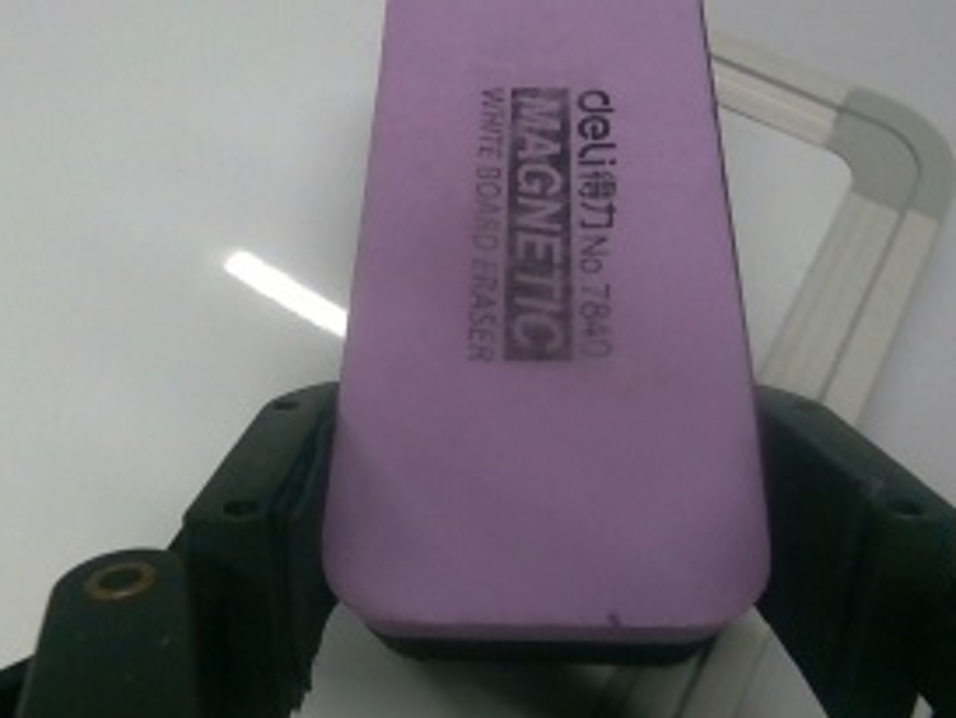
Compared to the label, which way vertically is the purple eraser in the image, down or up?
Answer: Down.
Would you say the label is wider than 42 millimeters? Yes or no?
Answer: No.
